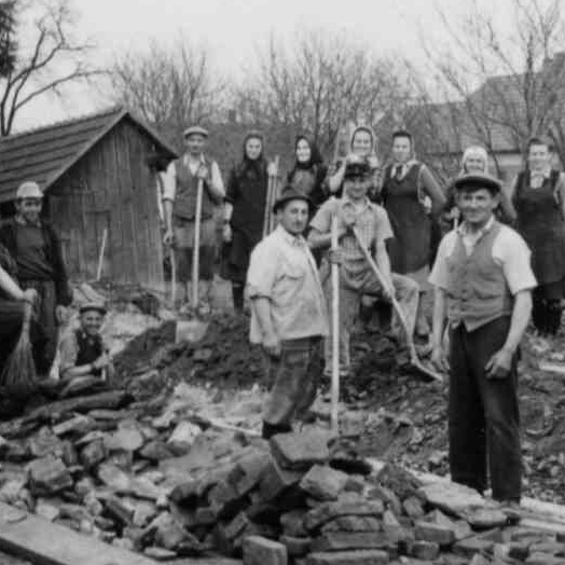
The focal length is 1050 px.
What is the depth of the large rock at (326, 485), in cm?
522.3
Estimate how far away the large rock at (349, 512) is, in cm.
515.2
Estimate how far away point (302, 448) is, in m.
5.38
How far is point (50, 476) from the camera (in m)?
6.42
